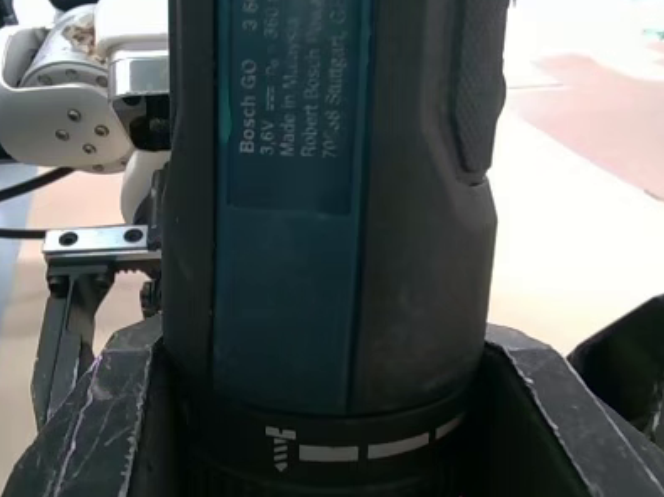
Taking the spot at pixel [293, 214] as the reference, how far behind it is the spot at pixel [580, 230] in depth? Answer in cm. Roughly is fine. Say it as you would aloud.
thirty-three centimetres
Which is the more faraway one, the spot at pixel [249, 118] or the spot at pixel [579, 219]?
the spot at pixel [579, 219]
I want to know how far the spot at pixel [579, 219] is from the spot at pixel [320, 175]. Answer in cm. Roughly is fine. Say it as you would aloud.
thirty-seven centimetres
